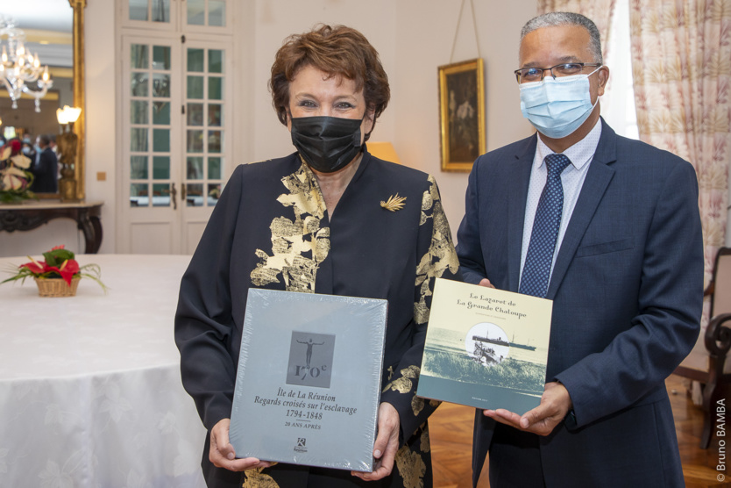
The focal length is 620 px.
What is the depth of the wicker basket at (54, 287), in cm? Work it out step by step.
Endpoints: (34, 279), (80, 279)
True span ≈ 22.9 cm
Span in the image = 80 - 34 = 46 px
Distance = focal length · true span / span in the image = 620 · 22.9 / 46 = 308.7 cm
